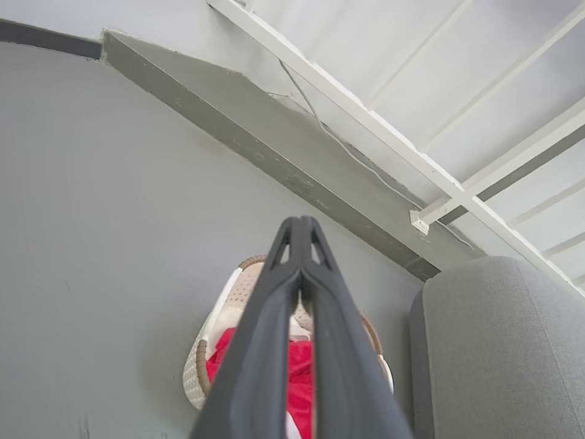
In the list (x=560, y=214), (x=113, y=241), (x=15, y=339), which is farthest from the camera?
(x=560, y=214)

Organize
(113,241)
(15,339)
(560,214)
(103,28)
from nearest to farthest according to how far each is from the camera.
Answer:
(15,339) < (113,241) < (103,28) < (560,214)

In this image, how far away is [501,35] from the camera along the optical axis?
2.554 ft

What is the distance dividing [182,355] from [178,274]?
13.4 cm

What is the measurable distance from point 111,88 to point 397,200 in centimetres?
88.5

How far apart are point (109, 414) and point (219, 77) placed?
0.785 meters

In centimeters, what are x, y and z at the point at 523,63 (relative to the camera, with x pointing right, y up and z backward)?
(51.5, 34.8, -63.5)

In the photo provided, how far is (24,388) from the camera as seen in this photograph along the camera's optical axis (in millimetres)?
338

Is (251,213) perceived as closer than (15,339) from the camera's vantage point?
No

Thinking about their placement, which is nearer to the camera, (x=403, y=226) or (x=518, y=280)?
(x=518, y=280)

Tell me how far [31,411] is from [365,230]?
76.9 centimetres

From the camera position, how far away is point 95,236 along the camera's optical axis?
1.577 ft

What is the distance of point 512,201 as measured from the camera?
1068mm

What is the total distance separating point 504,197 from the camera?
1.068 metres

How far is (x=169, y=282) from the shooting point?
1.671ft

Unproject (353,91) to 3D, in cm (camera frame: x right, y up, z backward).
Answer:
(16.6, 35.4, -80.6)

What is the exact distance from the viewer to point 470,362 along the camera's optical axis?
529mm

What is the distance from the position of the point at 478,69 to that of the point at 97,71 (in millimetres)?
1024

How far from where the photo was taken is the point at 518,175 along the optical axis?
3.243 feet

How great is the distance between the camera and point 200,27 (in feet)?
2.387

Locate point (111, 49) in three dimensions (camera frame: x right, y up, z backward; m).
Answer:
(-0.430, 0.406, -0.672)

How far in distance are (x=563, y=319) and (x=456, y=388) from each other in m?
0.224

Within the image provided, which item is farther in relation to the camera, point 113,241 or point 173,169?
point 173,169
